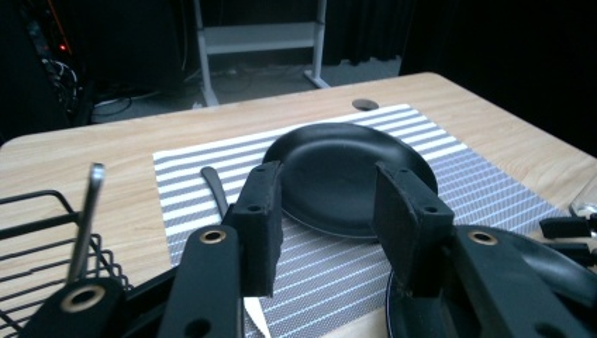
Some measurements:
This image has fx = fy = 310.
<question>From the spot at pixel 19,85, how far is the spot at pixel 427,40 in millimeters?</question>
<answer>1673 millimeters.</answer>
<question>Identify the one closer to the camera: the spot at pixel 19,85 or the spot at pixel 82,218.</question>
<answer>The spot at pixel 82,218.</answer>
<question>the depth at the spot at pixel 210,186 in millimeters?</question>
<answer>372 millimeters.</answer>
